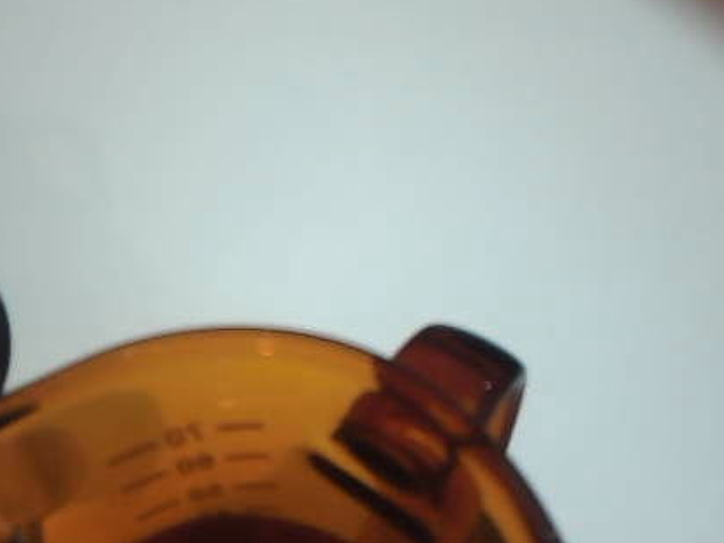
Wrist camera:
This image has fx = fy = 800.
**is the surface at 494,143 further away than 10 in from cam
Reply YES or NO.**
YES

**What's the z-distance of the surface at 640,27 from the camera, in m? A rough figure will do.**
Maybe 0.36 m.

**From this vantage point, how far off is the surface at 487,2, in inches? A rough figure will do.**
I'd say 14 in.

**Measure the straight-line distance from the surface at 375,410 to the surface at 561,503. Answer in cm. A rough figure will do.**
About 20 cm.

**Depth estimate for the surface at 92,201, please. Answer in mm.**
Close to 274 mm.

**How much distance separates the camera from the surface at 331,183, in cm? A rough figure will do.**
The camera is 30 cm from the surface at 331,183.

